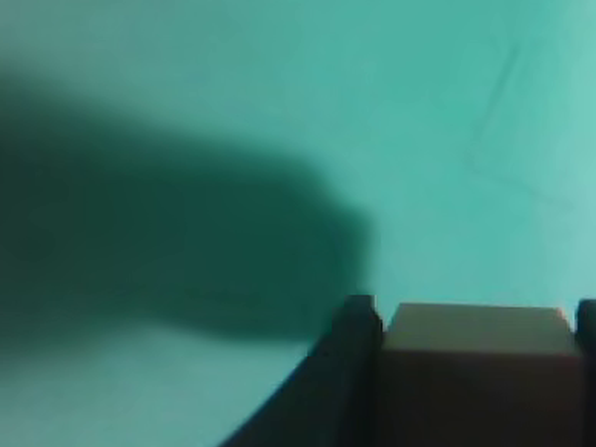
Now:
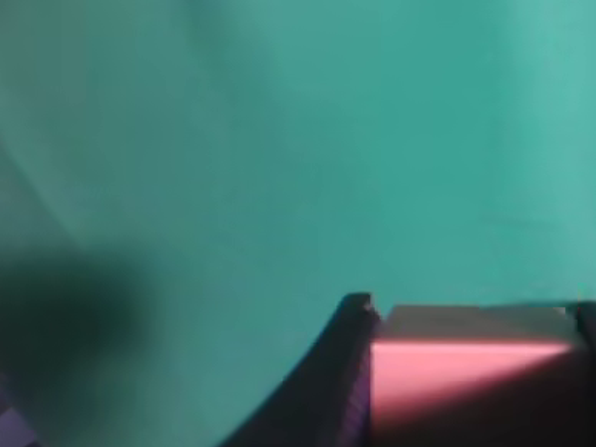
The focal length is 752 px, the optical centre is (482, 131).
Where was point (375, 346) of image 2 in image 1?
on the gripper
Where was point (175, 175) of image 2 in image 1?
out of view
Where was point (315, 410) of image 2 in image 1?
on the gripper
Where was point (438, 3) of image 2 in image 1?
out of view
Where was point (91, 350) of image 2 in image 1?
out of view
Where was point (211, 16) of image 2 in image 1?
out of view
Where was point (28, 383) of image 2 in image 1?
out of view
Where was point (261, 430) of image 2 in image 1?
on the gripper
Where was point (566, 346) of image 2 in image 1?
on the gripper
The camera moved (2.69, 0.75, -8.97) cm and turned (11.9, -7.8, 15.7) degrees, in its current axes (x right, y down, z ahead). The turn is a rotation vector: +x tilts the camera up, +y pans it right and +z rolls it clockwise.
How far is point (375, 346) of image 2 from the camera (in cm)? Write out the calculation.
Match in image 1: it moves with the camera, so can't triangulate
Depth by eye ≈ 9.9 cm
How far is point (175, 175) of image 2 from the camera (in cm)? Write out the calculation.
Match in image 1: out of view, so can't triangulate
Depth by eye ≈ 27.3 cm
